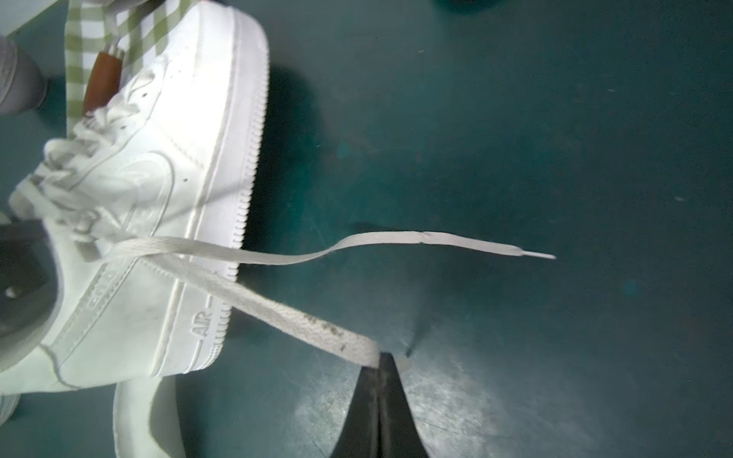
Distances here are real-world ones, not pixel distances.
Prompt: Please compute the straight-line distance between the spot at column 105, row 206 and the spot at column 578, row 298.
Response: I'd say 11.3 inches.

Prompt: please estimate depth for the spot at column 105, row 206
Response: 6.1 inches or so.

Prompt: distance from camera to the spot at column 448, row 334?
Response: Roughly 6.8 inches from the viewpoint.

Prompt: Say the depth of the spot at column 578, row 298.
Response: It's roughly 6.0 inches from the lens.

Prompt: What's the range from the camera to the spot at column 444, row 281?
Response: 7.1 inches.

